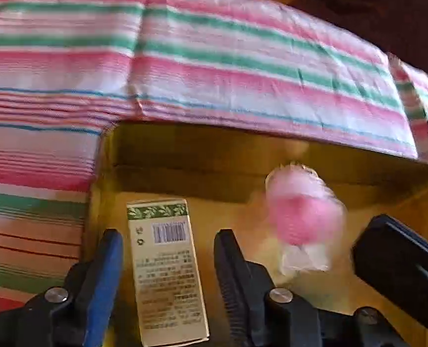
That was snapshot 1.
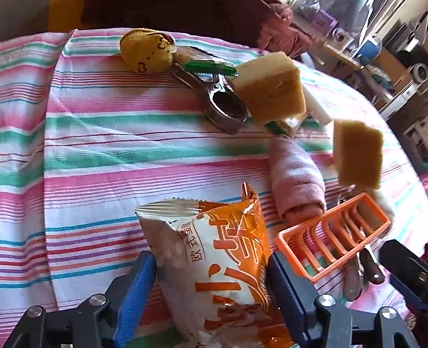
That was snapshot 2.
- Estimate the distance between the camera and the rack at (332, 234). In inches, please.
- 7.4 inches
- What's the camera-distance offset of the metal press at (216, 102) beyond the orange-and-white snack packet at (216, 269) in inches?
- 5.8 inches
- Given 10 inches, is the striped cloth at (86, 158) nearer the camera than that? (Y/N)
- Y
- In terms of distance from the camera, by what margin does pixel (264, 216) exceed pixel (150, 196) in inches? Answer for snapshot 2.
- 1.2 inches
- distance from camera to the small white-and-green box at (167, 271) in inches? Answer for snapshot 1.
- 5.1 inches
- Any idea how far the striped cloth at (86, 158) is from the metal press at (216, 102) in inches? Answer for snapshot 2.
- 5.8 inches
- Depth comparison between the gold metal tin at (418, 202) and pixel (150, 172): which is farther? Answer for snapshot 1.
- the gold metal tin at (418, 202)
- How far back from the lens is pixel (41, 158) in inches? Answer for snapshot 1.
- 6.5 inches
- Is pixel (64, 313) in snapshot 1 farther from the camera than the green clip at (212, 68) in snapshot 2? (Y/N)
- N
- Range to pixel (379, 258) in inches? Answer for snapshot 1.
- 3.3 inches
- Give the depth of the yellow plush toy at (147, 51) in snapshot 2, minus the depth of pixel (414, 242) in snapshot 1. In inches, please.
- 5.3 inches
